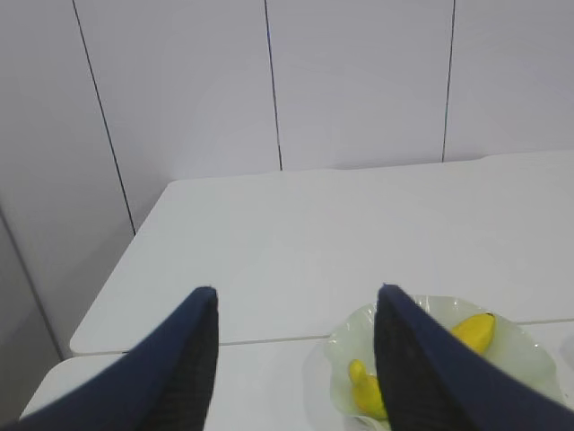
> does the camera sit more than 30 inches from the plate @ (345, 346)
Reply YES or NO.
NO
> How far away from the viewer does pixel (80, 153) sit?
around 42.2 inches
> i need the depth for pixel (49, 324)
around 51.8 inches
> What distance is pixel (538, 60) from the camera at?
around 39.1 inches
> Estimate the real-world distance between pixel (126, 108) and the plate @ (345, 346).
around 31.1 inches
> Who is nearer to the camera, pixel (126, 108) or pixel (396, 205)?
pixel (396, 205)
> What's the depth of pixel (346, 207) in this frame?
around 35.1 inches
